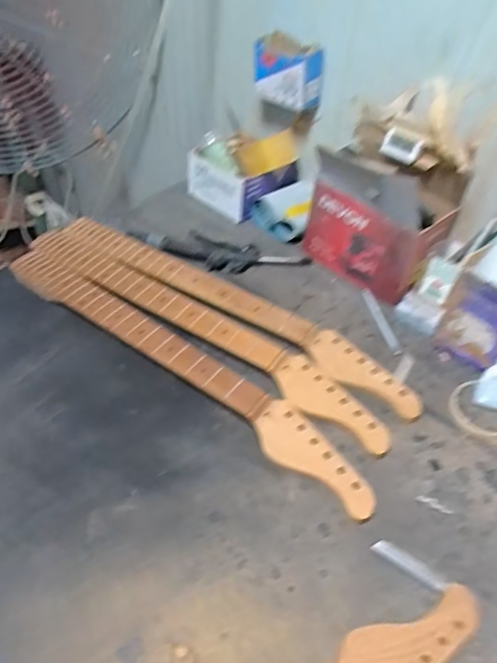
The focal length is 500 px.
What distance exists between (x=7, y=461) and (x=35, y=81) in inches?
32.60

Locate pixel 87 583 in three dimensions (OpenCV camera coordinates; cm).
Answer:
(-16.7, 26.2, 51.7)

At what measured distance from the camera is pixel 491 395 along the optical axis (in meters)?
0.669

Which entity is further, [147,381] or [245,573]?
[147,381]

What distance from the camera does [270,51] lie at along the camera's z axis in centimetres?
83.7

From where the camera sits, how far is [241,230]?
94.3 centimetres

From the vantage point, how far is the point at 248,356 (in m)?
0.701

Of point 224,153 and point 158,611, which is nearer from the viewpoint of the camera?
point 158,611

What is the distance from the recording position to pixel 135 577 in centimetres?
52.3

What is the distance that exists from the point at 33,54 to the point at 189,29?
332 mm

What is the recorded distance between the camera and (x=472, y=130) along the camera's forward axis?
708 millimetres

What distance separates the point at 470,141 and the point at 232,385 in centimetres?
48.9

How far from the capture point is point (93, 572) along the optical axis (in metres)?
0.523

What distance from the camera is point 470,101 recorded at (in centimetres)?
68.7

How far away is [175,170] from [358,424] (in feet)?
3.631

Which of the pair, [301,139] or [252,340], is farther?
[301,139]

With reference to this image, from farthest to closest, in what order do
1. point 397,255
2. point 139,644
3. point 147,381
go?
point 397,255, point 147,381, point 139,644

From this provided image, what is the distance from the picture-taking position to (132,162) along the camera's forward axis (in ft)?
4.819

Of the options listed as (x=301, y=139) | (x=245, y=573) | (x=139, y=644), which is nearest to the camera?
(x=139, y=644)

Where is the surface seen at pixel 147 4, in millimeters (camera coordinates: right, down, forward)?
(-227, -737, 1124)

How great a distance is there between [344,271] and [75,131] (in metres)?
0.725

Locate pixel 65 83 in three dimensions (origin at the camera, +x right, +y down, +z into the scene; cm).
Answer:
(-39.5, -53.6, 107.4)

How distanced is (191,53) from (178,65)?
4.0cm
